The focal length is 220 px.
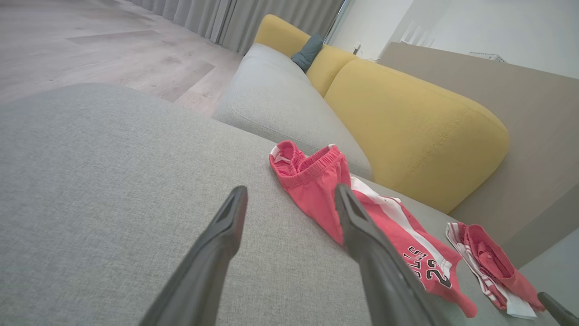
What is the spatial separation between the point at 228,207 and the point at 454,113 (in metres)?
0.790

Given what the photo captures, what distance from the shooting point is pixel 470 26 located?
1380 millimetres

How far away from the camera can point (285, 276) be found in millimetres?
218

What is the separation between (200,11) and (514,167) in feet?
12.338

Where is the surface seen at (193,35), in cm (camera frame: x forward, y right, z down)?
(291.2, -128.5, -185.6)

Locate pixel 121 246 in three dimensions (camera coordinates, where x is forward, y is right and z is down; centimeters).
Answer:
(17.2, -13.4, 5.9)

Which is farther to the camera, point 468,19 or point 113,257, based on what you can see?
point 468,19

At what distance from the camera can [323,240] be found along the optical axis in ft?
0.912

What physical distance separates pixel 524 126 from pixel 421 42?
1.324 metres

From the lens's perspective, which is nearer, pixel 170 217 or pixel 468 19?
pixel 170 217

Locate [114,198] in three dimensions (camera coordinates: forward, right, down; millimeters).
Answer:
(201, -162, 23)

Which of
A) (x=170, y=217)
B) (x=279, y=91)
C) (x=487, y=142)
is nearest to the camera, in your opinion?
(x=170, y=217)

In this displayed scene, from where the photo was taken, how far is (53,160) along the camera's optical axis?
20.3 centimetres

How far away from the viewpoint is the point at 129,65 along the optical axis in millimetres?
1298

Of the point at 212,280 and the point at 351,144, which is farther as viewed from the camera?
the point at 351,144

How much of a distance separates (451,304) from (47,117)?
57.0 centimetres

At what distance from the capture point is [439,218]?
0.565 meters

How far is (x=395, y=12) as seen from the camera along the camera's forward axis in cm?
175.1

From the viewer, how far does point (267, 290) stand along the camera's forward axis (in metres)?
0.200

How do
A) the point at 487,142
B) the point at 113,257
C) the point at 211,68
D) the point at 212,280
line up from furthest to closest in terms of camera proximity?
the point at 211,68, the point at 487,142, the point at 113,257, the point at 212,280

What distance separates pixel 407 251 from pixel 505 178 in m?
0.707

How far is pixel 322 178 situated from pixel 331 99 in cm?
132.7

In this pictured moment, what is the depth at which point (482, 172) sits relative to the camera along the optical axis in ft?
2.336
